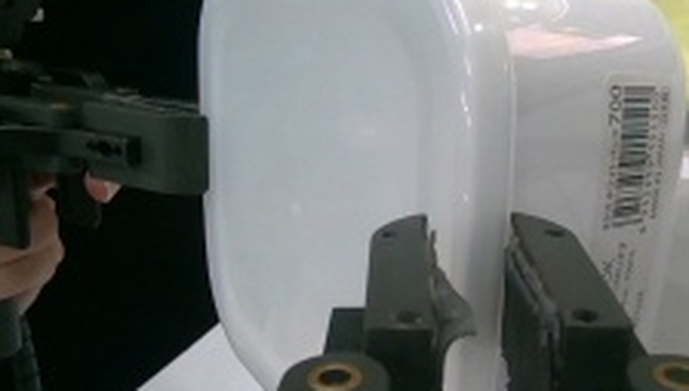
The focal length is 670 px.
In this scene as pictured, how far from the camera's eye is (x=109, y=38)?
112.9cm

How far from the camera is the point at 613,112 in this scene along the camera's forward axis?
13.4 centimetres

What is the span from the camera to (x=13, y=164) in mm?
211

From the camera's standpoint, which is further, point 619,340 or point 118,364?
point 118,364

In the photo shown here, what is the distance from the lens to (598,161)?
13.3 cm

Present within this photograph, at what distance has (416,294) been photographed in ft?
0.263

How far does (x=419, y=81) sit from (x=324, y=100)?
4.4 centimetres

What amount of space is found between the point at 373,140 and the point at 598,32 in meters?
0.051

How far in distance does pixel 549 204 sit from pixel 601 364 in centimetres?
6.0

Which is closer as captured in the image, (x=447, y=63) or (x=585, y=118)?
(x=447, y=63)

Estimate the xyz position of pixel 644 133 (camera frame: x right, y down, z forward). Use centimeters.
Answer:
(6.6, -1.4, 14.1)

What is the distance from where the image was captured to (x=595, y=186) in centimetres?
13.4

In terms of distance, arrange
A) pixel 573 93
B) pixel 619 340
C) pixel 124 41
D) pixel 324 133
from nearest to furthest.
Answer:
pixel 619 340 → pixel 573 93 → pixel 324 133 → pixel 124 41

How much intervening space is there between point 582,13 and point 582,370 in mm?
88

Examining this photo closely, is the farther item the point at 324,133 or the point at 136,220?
the point at 136,220

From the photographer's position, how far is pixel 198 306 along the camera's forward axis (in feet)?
4.402

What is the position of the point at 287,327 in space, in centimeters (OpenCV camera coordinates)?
(-1.5, 3.6, 18.3)

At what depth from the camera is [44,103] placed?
217 millimetres

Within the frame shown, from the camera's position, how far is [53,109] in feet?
0.691

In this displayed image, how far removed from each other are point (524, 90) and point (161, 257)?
1.225 meters

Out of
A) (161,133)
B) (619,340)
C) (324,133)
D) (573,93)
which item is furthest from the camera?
(161,133)

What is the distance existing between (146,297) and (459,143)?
1.255 metres

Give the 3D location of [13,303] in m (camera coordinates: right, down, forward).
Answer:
(-0.126, 0.042, 0.268)
